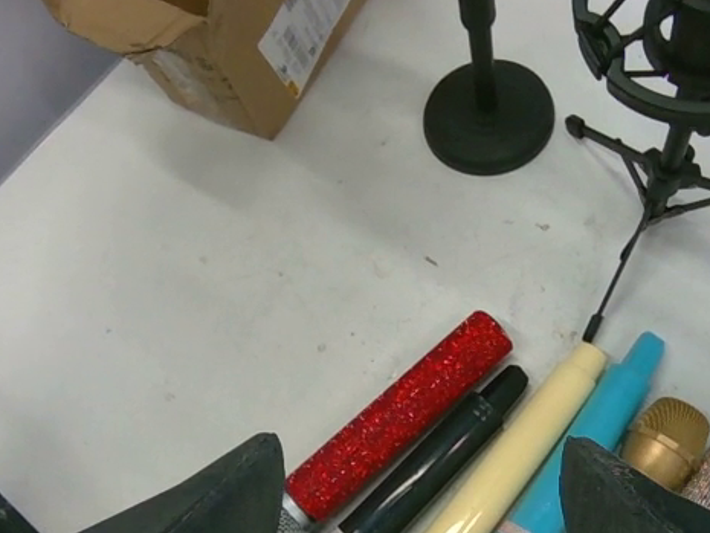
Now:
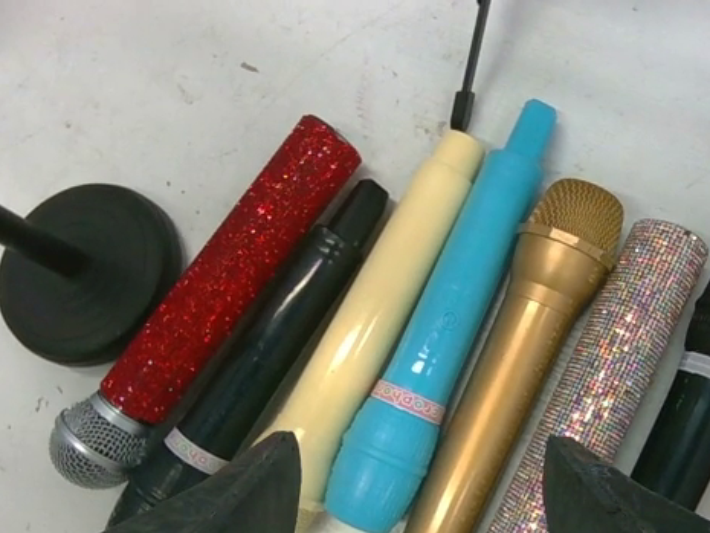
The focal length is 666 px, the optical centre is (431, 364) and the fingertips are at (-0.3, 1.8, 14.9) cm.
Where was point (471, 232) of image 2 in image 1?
[592, 422]
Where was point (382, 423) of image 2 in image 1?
out of view
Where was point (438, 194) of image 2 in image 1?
[571, 389]
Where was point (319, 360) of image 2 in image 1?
[460, 497]
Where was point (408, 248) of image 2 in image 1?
[542, 424]
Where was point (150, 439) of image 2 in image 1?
[311, 532]
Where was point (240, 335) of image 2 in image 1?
[398, 465]
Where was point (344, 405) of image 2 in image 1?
out of view
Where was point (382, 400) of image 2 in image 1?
out of view
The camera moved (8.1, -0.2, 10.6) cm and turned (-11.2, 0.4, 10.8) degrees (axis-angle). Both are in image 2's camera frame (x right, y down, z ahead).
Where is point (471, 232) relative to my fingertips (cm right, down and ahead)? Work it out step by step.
Match in image 1: (592, 422)
Lens distortion: small
With the camera's turn undone = (592, 422) rotated by (11.2, -0.4, -10.8) degrees = (584, 261)
Shift in x = 584 − 471 = 113 px
Pixels from centre = 584 − 431 = 153 px
Depth = (focal length × move right − pixels from centre × move ahead) ÷ shift = (666 × 8.1 − 153 × 10.6) ÷ 113 = (5394.6 − 1621.8) ÷ 113 = 3772.8 ÷ 113 = 33.4 cm
Right of the camera = (x − centre x) × depth ÷ focal length = (471 − 431) × 33.4 ÷ 666 = 2.0 cm
Down from the camera = (y − centre y) × depth ÷ focal length = (232 − 364) × 33.4 ÷ 666 = -6.6 cm
From the fingertips = (right, down, depth) − fingertips = (2.0, -6.6, 33.4) − (-0.3, 1.8, 14.9) = (2.3, -8.4, 18.5) cm
If I closed now, would that point be between the fingertips? no
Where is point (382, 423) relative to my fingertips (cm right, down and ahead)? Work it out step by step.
Match in image 1: out of view, so can't triangulate
Depth by eye ≈ 32.1 cm
Right of the camera = (x − centre x) × depth ÷ focal length = (382 − 431) × 32.1 ÷ 666 = -2.4 cm
Down from the camera = (y − centre y) × depth ÷ focal length = (423 − 364) × 32.1 ÷ 666 = 2.8 cm
From the fingertips = (right, down, depth) − fingertips = (-2.4, 2.8, 32.1) − (-0.3, 1.8, 14.9) = (-2.1, 1.0, 17.2) cm
If I closed now, would that point be between the fingertips? no
